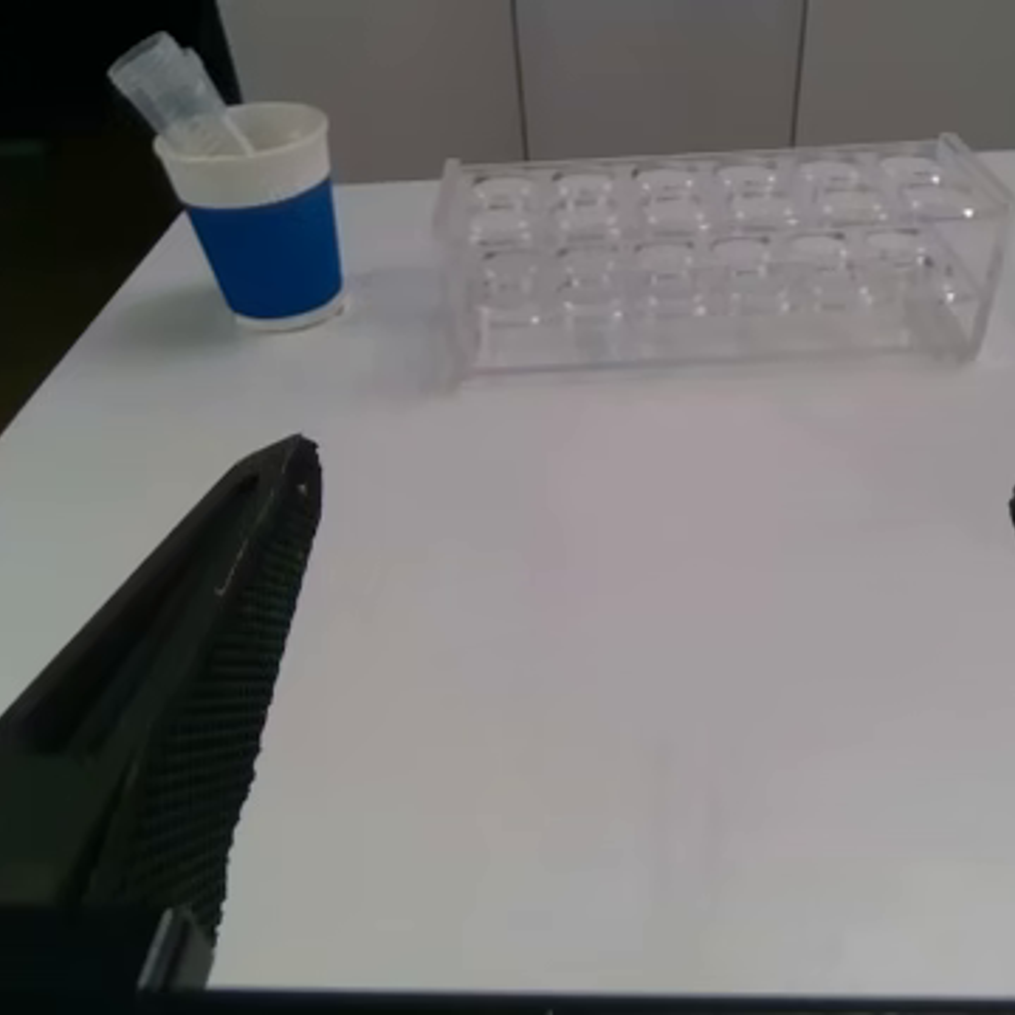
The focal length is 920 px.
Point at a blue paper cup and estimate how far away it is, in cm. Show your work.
Location: (255, 195)
Edge pixels: (231, 112), (317, 321)
Apparent size = sqrt((317 - 231)**2 + (321 - 112)**2) = 226 px
True size ~ 10.5 cm
Depth = focal length * true size / apparent size = 920 * 10.5 / 226 = 42.7 cm
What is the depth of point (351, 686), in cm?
28.6
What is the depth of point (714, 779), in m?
0.254
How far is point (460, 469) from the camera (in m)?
0.367
